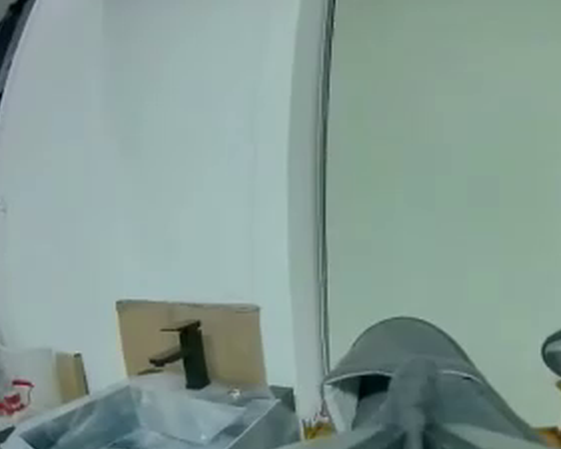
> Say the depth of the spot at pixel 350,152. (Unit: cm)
91.0 centimeters
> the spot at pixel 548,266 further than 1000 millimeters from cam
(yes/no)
no
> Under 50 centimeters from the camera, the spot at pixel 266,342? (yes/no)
no
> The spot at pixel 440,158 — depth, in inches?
30.8 inches
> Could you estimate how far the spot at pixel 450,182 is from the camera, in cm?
76.2 centimeters
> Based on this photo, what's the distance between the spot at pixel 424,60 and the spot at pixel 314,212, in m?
0.594 meters
